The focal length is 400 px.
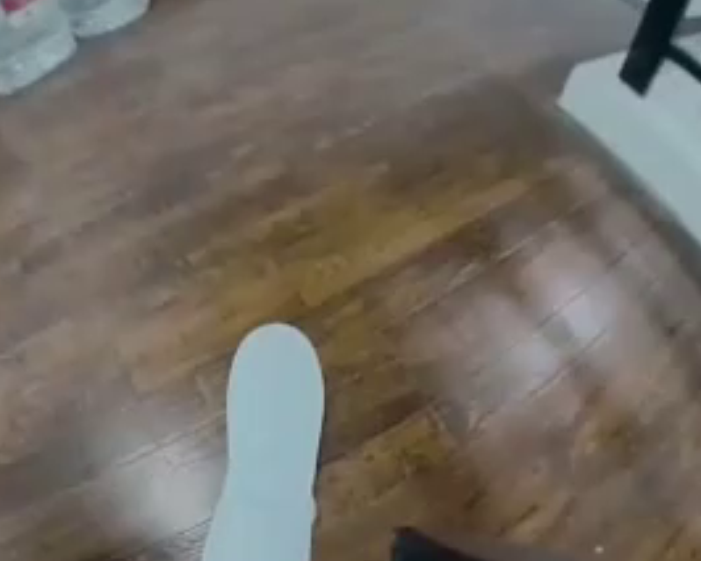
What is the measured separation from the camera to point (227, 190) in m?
0.656

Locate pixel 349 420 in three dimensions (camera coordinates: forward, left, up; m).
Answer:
(0.482, -0.005, -0.168)

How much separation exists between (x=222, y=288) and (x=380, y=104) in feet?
1.730

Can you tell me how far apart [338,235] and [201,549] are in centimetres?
47.5

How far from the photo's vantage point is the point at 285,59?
913mm

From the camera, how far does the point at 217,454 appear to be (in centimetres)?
42.8

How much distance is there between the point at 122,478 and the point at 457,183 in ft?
2.281

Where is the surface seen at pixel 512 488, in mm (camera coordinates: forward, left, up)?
(472, -213, -242)

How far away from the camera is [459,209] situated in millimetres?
695

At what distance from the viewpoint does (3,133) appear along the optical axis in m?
0.731

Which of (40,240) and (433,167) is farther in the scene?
(433,167)

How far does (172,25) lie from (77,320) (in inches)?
39.18

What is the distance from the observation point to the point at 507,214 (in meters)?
0.705

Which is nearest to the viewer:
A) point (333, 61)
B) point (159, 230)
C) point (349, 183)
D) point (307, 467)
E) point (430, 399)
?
point (307, 467)

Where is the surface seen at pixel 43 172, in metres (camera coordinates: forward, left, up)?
(0.654, 0.605, 0.253)

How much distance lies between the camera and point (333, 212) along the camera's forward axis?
65.4cm

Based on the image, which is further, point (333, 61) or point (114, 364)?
point (333, 61)

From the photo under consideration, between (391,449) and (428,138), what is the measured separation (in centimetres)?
56.8

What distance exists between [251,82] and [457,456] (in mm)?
816

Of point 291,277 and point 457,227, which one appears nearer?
point 291,277

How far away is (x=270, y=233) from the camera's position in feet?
2.021

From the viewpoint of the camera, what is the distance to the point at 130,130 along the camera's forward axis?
737 mm

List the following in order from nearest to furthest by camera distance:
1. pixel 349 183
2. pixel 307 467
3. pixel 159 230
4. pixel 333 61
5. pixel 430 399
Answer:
1. pixel 307 467
2. pixel 430 399
3. pixel 159 230
4. pixel 349 183
5. pixel 333 61
